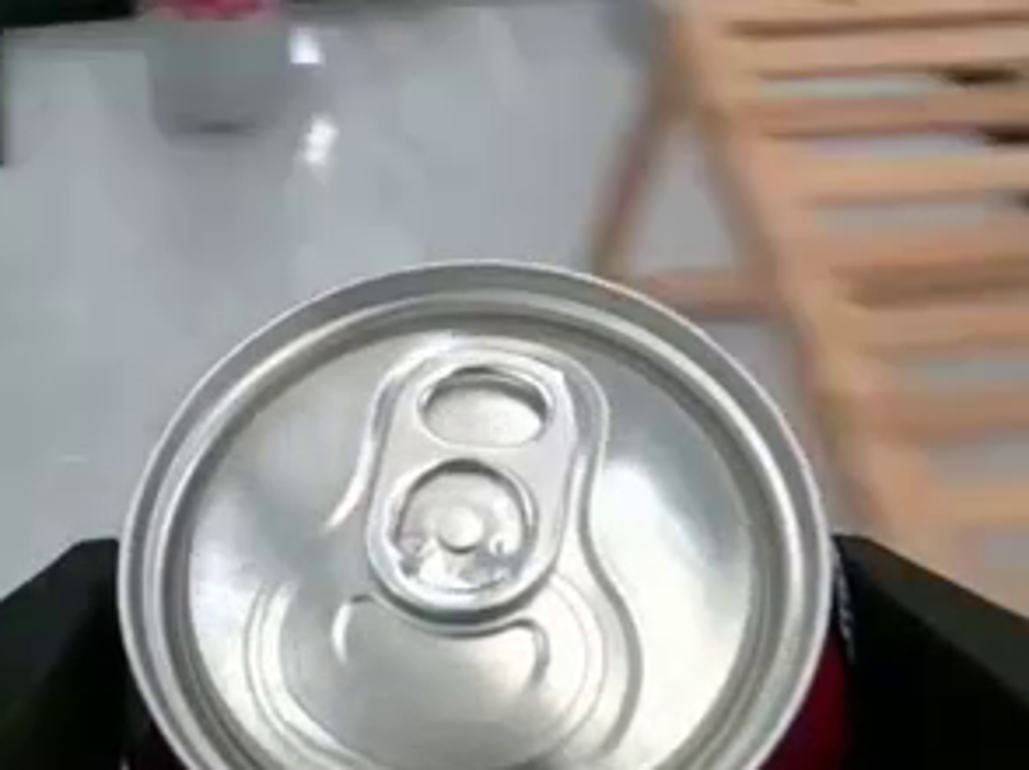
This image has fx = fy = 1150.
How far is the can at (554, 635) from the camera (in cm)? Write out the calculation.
Actual size ≈ 5.2 cm
Edge pixels: (131, 663), (829, 617)
Size in the image = √((829 - 131)² + (663 - 617)²) = 700 px
Distance = focal length · actual size / size in the image = 1150 · 5.2 / 700 = 8.5 cm
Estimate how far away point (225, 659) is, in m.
0.088
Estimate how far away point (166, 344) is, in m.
0.522
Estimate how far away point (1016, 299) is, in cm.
33.4
